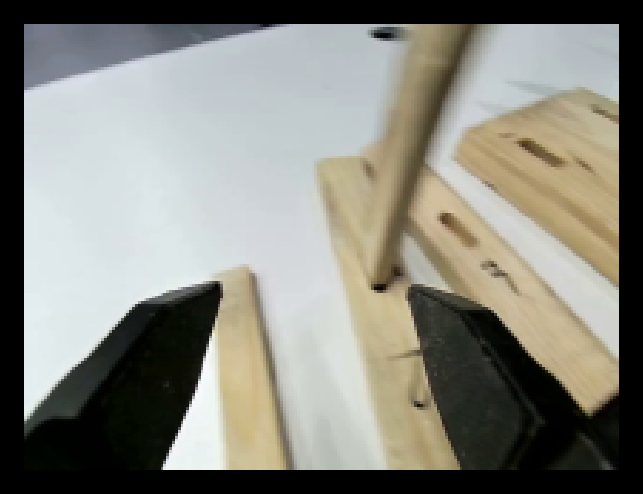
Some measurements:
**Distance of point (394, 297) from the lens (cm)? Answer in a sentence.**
The distance from the camera to point (394, 297) is 15.5 cm.

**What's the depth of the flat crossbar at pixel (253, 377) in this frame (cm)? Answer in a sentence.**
Relative to the camera, the flat crossbar at pixel (253, 377) sits at a depth of 14.3 cm.

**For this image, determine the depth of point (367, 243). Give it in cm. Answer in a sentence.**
The estimated depth of point (367, 243) from the camera is 15.3 cm.

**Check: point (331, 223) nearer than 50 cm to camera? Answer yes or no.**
yes

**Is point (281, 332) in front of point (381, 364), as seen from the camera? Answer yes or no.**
no

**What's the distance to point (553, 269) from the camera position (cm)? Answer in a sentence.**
By my estimate, point (553, 269) is 17.9 cm from the camera.

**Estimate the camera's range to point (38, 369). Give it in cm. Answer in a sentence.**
The distance from the camera to point (38, 369) is 16.3 cm.

